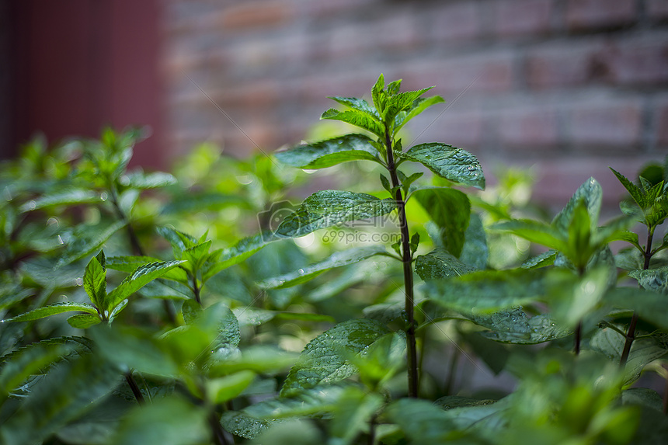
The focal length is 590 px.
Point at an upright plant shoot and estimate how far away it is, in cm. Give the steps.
Location: (397, 184)
Edge pixels: (380, 74), (411, 396)
Size in the image = √((411 - 380)² + (396 - 74)²) = 323 px
True size ≈ 17.0 cm
Distance = focal length · true size / size in the image = 590 · 17.0 / 323 = 31.1 cm
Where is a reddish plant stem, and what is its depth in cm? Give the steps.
Location: (406, 272)
Edge pixels: (387, 132), (415, 395)
Size in the image = √((415 - 387)² + (395 - 132)²) = 264 px
True size ≈ 14.0 cm
Distance = focal length · true size / size in the image = 590 · 14.0 / 264 = 31.3 cm
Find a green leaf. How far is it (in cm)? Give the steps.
Location: (321, 267)
Edge pixels: (259, 286), (382, 245)
Size in the image = √((382 - 259)² + (286 - 245)²) = 130 px
True size ≈ 6.8 cm
Distance = focal length · true size / size in the image = 590 · 6.8 / 130 = 30.9 cm
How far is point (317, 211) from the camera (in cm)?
29.6
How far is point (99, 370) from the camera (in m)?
0.24
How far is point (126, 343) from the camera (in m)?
0.23
